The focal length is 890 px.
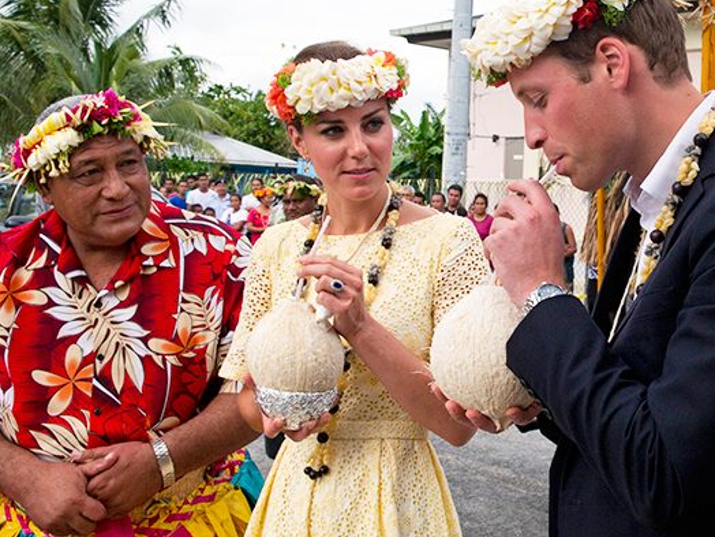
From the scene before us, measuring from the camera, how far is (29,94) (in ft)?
67.5

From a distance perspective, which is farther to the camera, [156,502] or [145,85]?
[145,85]

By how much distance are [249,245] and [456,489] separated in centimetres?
315

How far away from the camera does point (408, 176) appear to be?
2342 cm

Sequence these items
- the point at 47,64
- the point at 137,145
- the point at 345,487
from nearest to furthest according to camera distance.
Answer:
the point at 345,487 < the point at 137,145 < the point at 47,64

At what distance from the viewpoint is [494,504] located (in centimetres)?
512

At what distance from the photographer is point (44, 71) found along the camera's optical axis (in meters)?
20.5

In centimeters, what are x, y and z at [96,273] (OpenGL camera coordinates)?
(-75, -2, -255)

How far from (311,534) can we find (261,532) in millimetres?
188

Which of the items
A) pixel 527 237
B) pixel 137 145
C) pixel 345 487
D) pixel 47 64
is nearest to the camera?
pixel 527 237

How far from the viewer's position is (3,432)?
99.9 inches

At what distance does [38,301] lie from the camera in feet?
8.15

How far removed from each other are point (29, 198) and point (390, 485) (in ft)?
38.1

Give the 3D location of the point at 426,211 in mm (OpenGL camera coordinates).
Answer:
(188, 157, -2419)

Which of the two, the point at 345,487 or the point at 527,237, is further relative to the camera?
the point at 345,487

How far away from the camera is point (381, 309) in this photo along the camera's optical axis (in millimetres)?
2242

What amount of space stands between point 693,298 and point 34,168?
1859 millimetres

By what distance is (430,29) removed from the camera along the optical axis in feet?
70.6

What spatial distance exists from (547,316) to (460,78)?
10.3m

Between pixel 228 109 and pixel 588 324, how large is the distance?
161 feet

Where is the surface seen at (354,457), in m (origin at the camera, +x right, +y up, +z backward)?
(-0.01, -0.47, -2.23)

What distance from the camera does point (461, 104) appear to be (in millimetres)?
11549

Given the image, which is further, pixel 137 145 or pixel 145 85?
pixel 145 85
